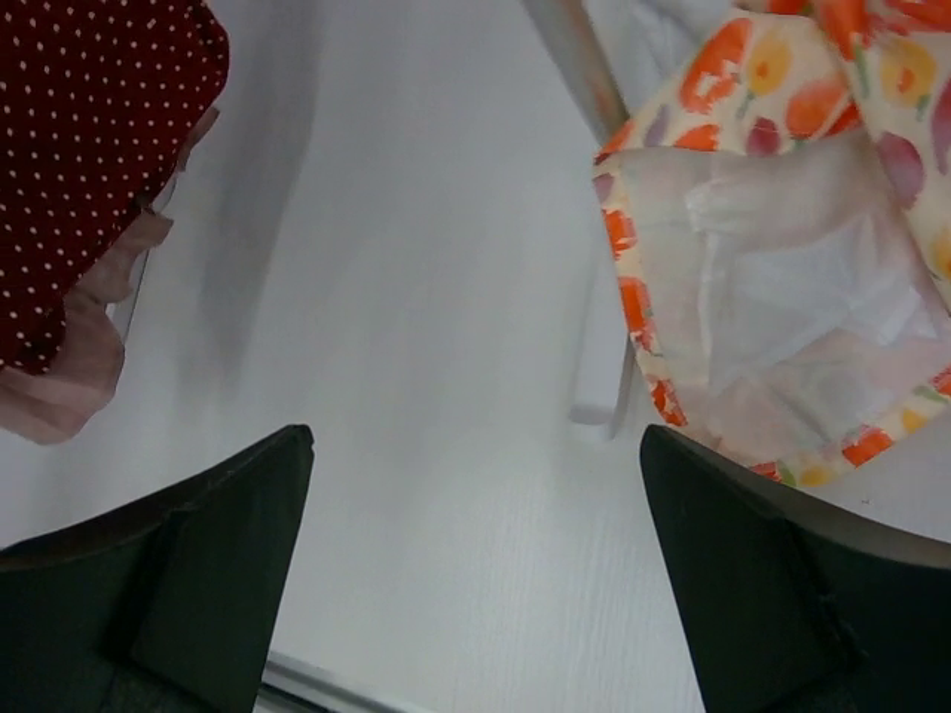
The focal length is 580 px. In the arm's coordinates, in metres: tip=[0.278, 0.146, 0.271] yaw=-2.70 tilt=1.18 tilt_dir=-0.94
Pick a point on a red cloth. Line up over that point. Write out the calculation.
Red cloth: pixel (107, 80)
Spot straight below the gripper: (644, 485)
Offset right in the image ≈ -0.289 m
Offset up in the image ≈ 0.258 m
Image right, in the arm's axes = (cos(yaw), sin(yaw)) = (cos(-2.70), sin(-2.70)) = (-0.904, -0.427)
Image up, in the arm's axes = (-sin(yaw), cos(yaw)) = (0.427, -0.904)
Move = offset right * image right + offset up * image up = -0.289 * (-0.904, -0.427) + 0.258 * (0.427, -0.904) = (0.371, -0.110) m
Goal = tip + move = (0.278, 0.146) + (0.371, -0.110) = (0.649, 0.036) m
Length of the move = sqrt(0.371^2 + (-0.110)^2) = 0.387 m
Lined up before the move (within 0.02 m)? 0.387 >= 0.02, so no
